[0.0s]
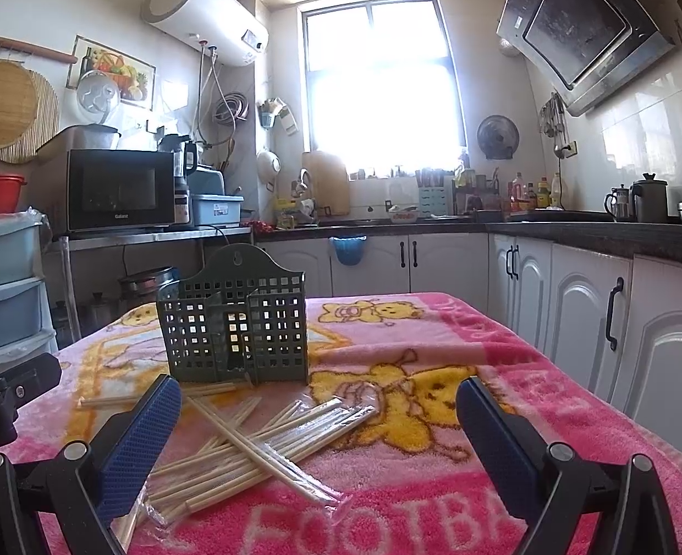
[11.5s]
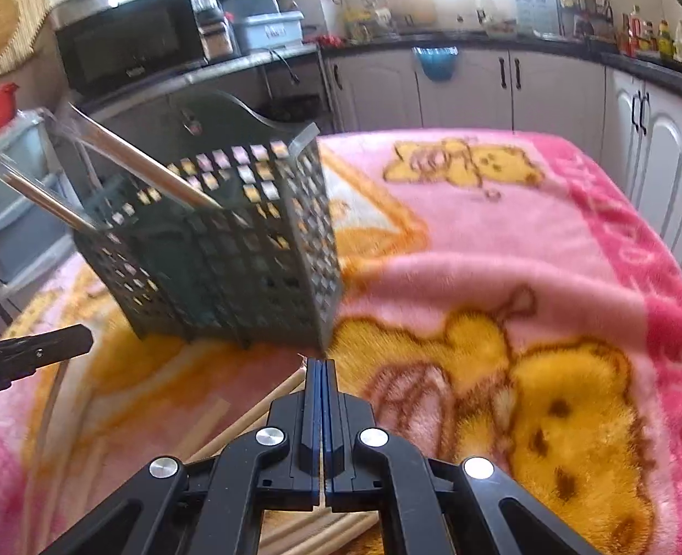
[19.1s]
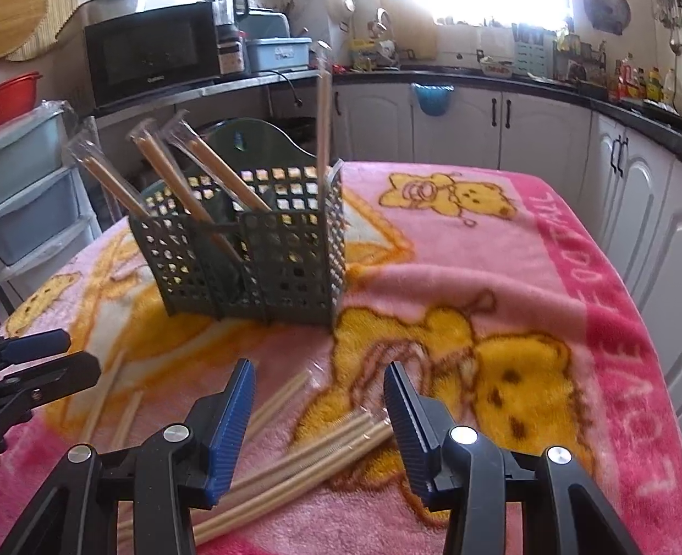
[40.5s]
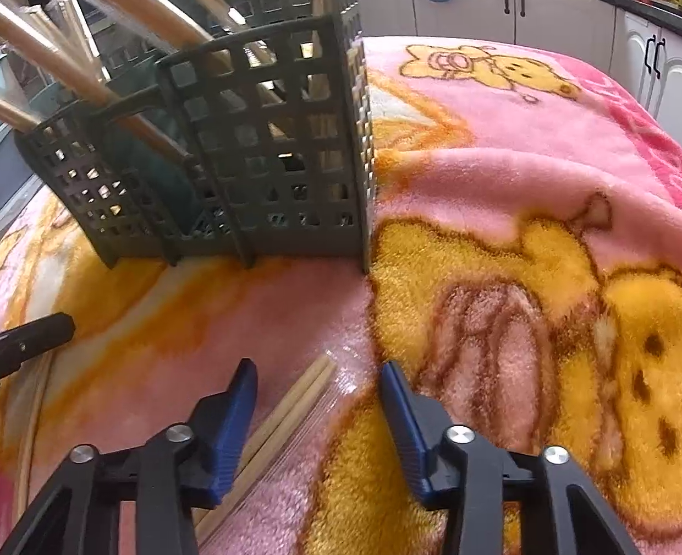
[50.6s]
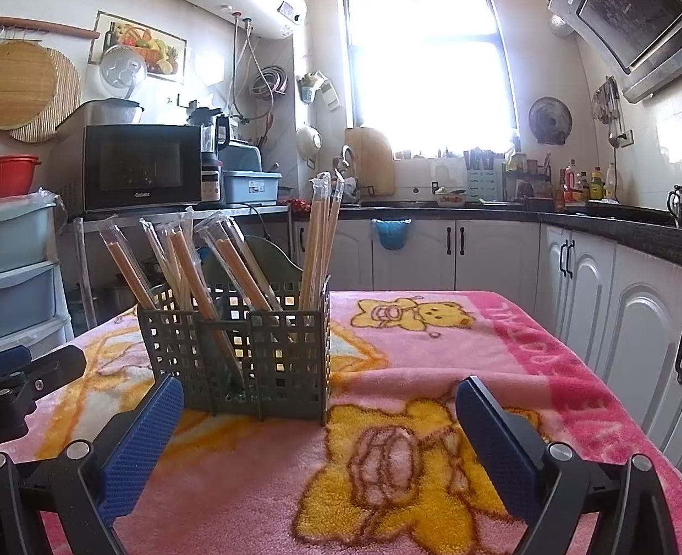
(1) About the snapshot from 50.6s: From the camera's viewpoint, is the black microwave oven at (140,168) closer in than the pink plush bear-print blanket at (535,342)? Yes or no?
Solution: No.
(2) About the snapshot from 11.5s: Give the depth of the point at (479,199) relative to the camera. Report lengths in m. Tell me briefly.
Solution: 0.327m.
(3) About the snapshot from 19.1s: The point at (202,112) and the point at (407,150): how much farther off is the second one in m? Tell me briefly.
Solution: Close to 0.200m.
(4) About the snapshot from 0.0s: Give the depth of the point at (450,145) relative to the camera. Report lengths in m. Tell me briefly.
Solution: I'd estimate 2.147m.
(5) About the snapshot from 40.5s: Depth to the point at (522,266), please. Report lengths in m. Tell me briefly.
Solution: About 0.140m from the camera.
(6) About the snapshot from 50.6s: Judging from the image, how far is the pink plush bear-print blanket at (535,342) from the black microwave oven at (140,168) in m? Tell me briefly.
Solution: They're about 1.050m apart.
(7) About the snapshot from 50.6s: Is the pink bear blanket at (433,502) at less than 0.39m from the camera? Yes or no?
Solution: Yes.
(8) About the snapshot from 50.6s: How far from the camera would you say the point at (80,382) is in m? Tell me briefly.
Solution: About 0.323m.
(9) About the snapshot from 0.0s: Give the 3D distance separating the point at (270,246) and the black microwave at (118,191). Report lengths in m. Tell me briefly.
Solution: Around 1.020m, point to point.
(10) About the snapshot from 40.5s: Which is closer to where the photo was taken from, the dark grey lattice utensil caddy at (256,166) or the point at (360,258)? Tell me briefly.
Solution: Pretty sure it's the dark grey lattice utensil caddy at (256,166).
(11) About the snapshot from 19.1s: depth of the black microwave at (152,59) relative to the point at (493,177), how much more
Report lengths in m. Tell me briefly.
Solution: I'd say 0.108m.
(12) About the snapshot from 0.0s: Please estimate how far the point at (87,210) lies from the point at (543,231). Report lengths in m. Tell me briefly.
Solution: Just about 1.298m.
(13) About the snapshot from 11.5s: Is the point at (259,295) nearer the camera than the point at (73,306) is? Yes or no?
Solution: Yes.
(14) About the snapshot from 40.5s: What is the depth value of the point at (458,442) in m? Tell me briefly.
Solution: Depth: 0.074m.
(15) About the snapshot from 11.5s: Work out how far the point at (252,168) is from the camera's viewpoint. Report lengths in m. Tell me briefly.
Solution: 0.214m from the camera.
